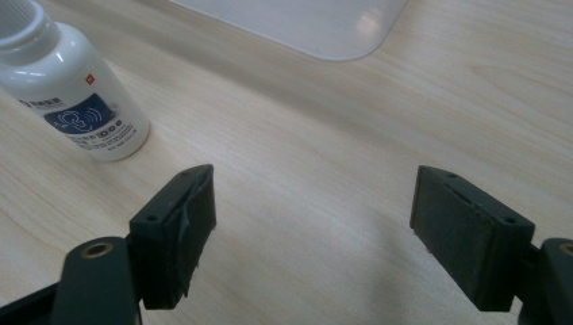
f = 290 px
How far apart are pixel 310,119 and the bottle at pixel 70,95 in real space, point to point? Report lengths in centimetres.
9.5 centimetres
How much distance separates the camera from pixel 310,119? Report lengths in centimetres.
14.1 centimetres
As seen in the photo, which lies farther from the camera: the bottle at pixel 70,95 or pixel 476,172?
pixel 476,172
What's the camera depth reading for pixel 123,244? Report lengths in centimetres.
6.3 centimetres
What is the Euclidean distance between pixel 214,23 and pixel 212,156? Report lengths in centimetres.
9.1 centimetres
